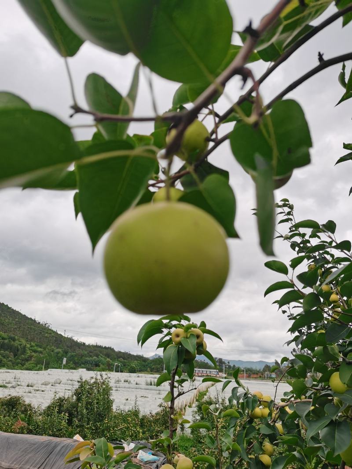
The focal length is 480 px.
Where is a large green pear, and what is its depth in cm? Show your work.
Position in the image: (166, 259)
Endpoints: (104, 263), (227, 255)
Size in pixels = sqrt((227 - 104)^2 + (263 - 255)^2) = 123 px
Real size: about 8.5 cm
Depth = focal length * real size / size in pixels = 480 * 8.5 / 123 = 33.2 cm
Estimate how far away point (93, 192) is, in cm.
37.8
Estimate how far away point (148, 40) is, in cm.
38.4
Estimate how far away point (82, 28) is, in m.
0.369
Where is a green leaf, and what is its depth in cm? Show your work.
Position in the image: (111, 183)
Endpoints: (93, 248), (130, 145)
Size in pixels = sqrt((130 - 93)^2 + (248 - 145)^2) = 109 px
Real size: about 8.7 cm
Depth = focal length * real size / size in pixels = 480 * 8.7 / 109 = 38.3 cm
